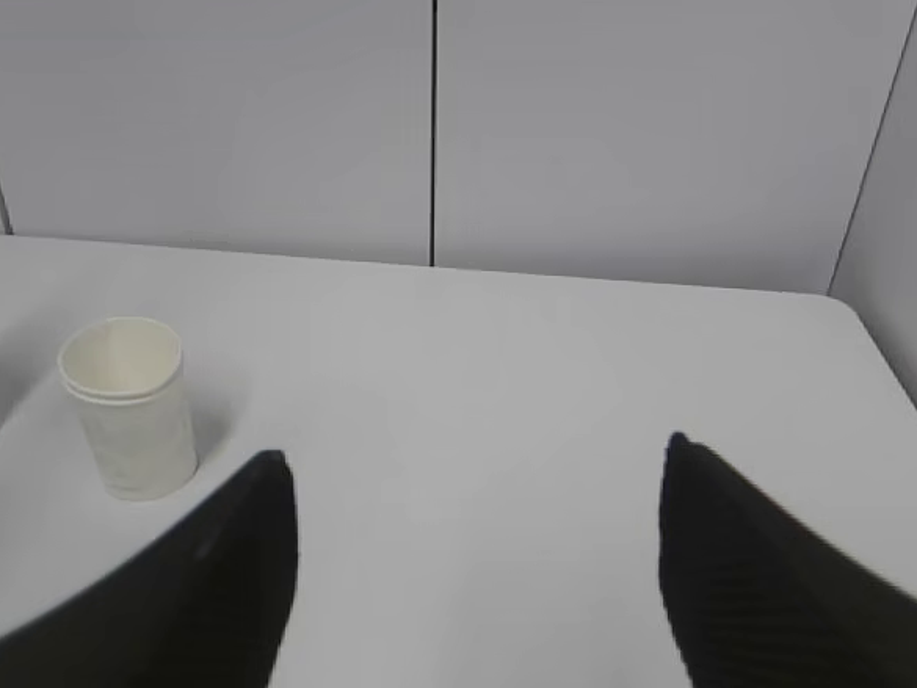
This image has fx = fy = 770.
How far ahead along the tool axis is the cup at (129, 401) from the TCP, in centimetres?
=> 26.7 centimetres.
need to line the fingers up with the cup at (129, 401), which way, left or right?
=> Left.
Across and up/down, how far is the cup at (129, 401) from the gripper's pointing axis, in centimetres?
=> 18.1 centimetres to the left / 13.0 centimetres down.
